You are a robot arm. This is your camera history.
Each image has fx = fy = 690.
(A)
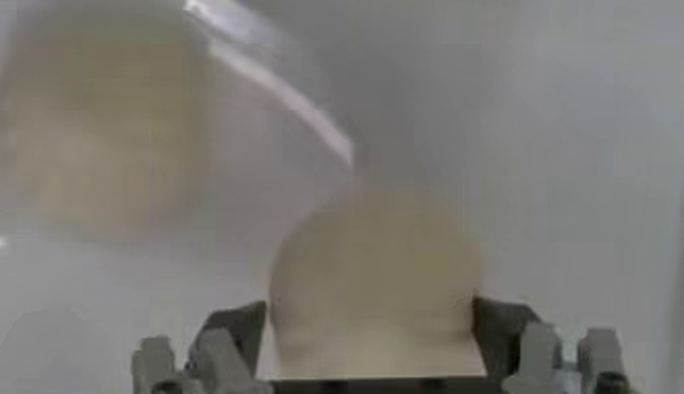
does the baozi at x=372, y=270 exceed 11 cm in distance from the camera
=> Yes
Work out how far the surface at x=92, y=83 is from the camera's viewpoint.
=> Approximately 27.8 cm
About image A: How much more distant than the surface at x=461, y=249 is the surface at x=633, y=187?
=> Approximately 11.0 cm
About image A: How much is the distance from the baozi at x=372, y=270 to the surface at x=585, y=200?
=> Approximately 15.6 cm
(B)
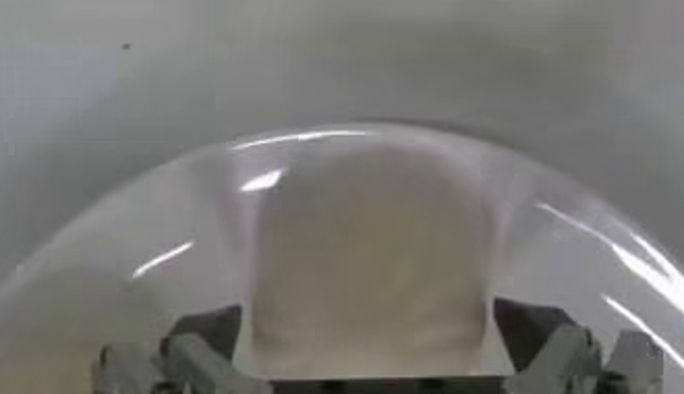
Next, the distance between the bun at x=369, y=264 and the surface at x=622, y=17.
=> Approximately 14.3 cm
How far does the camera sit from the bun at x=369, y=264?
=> Approximately 25.2 cm
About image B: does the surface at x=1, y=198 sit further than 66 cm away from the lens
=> No
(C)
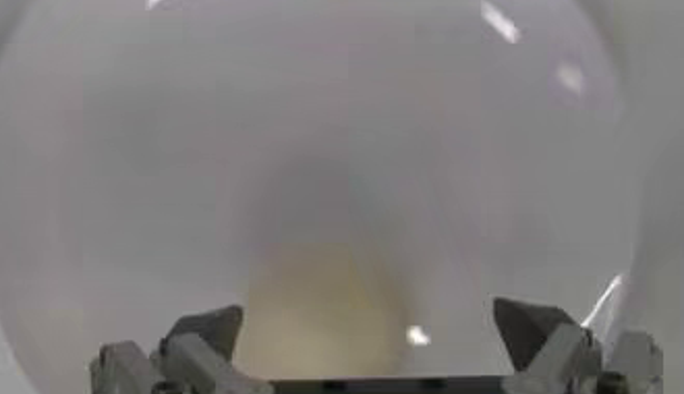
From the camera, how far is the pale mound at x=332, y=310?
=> Approximately 34.0 cm
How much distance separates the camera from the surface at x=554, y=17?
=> Approximately 34.4 cm
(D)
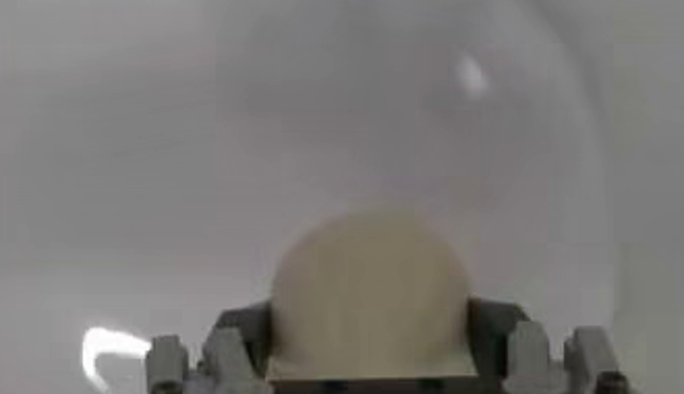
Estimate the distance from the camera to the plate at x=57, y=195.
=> Approximately 30.6 cm
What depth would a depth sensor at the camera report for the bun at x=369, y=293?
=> Approximately 22.8 cm
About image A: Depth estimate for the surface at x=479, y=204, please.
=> Approximately 33.0 cm
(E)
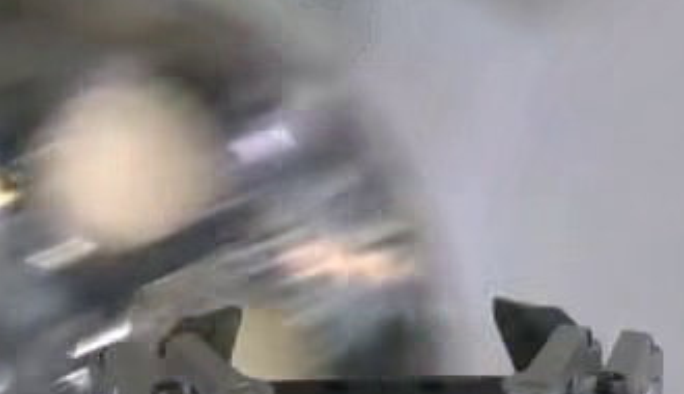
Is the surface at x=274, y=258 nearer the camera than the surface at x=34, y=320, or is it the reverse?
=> The surface at x=34, y=320
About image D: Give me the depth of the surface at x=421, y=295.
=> Approximately 22.8 cm
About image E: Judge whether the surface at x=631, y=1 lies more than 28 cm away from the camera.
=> Yes
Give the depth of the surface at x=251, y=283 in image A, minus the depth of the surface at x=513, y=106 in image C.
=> -5.3 cm
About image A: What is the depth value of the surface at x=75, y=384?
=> Approximately 28.4 cm
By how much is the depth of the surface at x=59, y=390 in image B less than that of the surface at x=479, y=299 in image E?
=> 36.9 cm
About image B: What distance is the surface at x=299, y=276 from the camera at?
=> Approximately 25.2 cm
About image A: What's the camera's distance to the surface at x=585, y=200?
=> Approximately 34.4 cm
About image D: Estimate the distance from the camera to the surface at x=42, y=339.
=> Approximately 30.7 cm
